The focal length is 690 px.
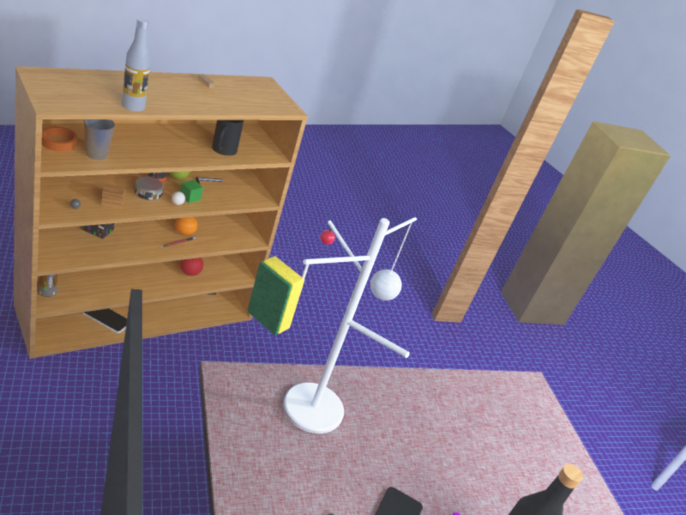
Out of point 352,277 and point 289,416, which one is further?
point 352,277

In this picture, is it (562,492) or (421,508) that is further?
(421,508)

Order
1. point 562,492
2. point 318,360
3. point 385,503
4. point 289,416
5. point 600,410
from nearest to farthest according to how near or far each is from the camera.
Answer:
1. point 562,492
2. point 385,503
3. point 289,416
4. point 318,360
5. point 600,410

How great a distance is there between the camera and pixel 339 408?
1367 millimetres

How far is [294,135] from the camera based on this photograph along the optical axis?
210.7 centimetres

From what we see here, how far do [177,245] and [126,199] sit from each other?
23.9 centimetres

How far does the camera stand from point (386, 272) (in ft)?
4.108

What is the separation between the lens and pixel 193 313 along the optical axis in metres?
2.451

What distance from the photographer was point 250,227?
7.835ft

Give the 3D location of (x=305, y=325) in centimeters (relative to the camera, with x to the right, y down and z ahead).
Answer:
(-14.0, 25.6, 258.9)

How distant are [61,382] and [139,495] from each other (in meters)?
1.283

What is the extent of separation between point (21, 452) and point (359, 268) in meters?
1.243

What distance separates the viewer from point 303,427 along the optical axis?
131.0 centimetres

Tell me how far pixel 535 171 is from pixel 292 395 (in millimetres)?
1459

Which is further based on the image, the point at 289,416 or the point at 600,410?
the point at 600,410

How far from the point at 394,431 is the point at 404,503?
0.556 feet

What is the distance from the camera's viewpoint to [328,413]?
4.431 ft

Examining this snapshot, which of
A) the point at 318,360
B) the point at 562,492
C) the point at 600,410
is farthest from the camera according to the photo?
the point at 600,410

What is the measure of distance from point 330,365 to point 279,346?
1.204 meters

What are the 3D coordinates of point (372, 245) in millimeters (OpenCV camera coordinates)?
(48, -20, 1127)

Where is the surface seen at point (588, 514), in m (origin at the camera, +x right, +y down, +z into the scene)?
(0.481, 0.502, 1.350)

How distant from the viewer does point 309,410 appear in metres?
1.342

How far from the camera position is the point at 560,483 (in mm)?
1011
